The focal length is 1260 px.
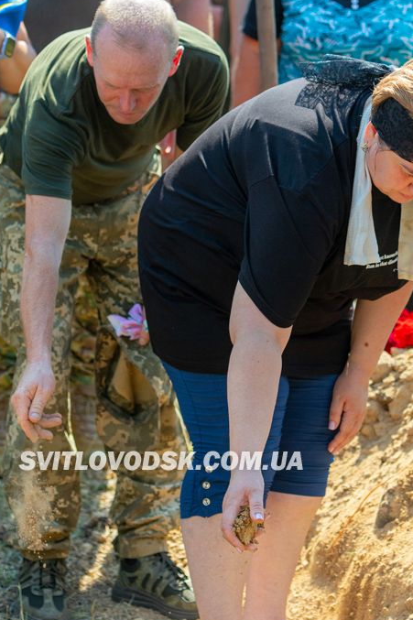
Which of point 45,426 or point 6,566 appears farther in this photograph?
point 6,566

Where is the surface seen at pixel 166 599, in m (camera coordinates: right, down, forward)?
(-0.13, 0.91, 3.98)

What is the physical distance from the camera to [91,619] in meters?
3.90

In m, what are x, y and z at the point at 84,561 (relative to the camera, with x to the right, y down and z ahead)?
(-0.41, 0.85, 4.27)

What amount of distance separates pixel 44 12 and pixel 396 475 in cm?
211

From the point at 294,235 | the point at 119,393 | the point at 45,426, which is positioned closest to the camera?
the point at 294,235

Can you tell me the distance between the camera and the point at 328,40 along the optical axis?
4350 mm

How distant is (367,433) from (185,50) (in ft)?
5.40

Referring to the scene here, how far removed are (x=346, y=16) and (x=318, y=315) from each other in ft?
4.96

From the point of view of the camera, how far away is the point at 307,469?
3411 mm

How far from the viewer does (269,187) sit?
2848mm

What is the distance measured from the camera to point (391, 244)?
9.97 feet

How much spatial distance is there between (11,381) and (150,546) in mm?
945

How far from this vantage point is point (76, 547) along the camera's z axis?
4365mm

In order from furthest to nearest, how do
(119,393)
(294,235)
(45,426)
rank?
(119,393) → (45,426) → (294,235)

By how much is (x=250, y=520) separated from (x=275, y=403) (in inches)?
12.0

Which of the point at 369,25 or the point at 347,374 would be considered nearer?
the point at 347,374

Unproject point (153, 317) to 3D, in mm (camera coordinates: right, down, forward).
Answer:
(-141, 19, 3346)

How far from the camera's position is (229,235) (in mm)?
3157

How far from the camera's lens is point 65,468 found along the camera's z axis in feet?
12.4

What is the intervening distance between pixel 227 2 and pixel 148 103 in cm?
271

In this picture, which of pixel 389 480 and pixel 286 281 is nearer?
pixel 286 281

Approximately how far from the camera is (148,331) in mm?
3594
